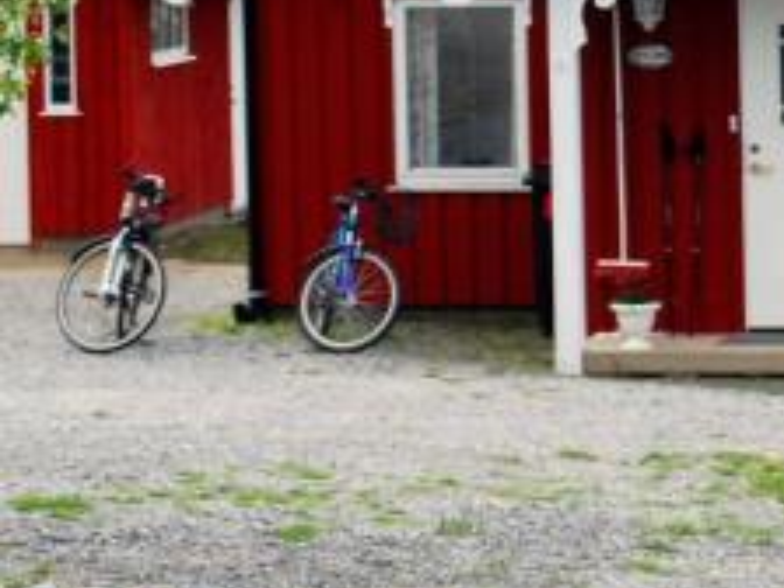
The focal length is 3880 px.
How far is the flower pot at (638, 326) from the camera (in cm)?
2300.0
